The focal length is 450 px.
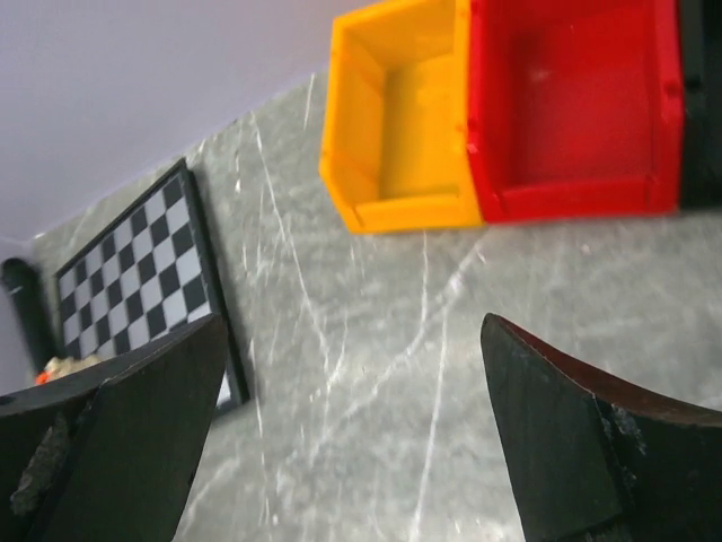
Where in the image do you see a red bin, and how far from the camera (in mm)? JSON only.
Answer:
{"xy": [569, 107], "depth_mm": 342}

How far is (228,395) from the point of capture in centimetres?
45.0

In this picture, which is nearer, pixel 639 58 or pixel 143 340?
pixel 639 58

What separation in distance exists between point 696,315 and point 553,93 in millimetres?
193

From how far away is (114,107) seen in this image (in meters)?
0.50

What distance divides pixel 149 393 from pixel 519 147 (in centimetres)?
33.5

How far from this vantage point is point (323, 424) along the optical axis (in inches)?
16.19

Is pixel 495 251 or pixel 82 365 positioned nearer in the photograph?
pixel 495 251

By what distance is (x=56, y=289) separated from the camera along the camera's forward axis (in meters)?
0.66

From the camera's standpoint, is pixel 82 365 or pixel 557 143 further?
pixel 82 365

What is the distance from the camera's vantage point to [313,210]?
458 millimetres

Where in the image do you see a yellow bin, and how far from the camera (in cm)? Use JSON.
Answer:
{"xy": [395, 125], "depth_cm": 41.9}

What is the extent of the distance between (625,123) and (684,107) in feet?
0.26

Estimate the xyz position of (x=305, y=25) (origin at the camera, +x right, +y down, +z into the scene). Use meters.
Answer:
(-0.063, -0.237, 0.429)

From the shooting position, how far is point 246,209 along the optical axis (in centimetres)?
50.8

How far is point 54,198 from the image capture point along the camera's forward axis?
668 mm

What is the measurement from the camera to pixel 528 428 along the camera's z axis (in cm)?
10.5

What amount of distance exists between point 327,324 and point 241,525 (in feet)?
0.73

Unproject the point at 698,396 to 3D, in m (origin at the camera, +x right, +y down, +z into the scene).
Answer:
(0.206, 0.080, 0.275)
